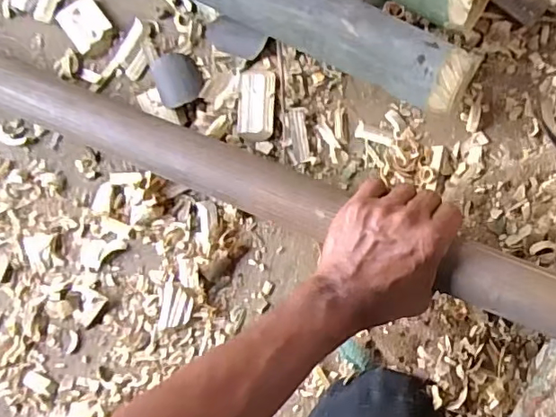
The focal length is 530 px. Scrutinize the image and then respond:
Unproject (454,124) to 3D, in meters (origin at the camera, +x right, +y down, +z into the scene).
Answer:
(0.179, -0.083, 0.512)

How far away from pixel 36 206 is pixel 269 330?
34.6 cm

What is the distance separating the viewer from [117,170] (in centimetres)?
59.8

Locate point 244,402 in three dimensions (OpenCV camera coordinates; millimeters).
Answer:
(-18, 125, 339)

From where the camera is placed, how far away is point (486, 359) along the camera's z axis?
45.2 centimetres

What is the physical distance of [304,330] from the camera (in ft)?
1.242

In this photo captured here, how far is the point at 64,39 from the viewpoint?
24.99 inches

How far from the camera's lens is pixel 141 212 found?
0.579 metres

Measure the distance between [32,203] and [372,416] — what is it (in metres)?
0.412

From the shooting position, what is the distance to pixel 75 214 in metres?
0.601

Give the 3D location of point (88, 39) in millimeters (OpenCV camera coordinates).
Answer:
(-184, -169, 617)

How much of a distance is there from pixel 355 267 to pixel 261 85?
240 millimetres

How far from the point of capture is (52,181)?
61.4 centimetres

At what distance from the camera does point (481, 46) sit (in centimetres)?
50.6

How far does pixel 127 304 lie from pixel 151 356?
0.058m

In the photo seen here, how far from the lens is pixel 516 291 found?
0.388m

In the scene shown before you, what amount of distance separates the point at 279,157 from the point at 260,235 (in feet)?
0.265

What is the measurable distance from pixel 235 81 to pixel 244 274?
0.198 metres
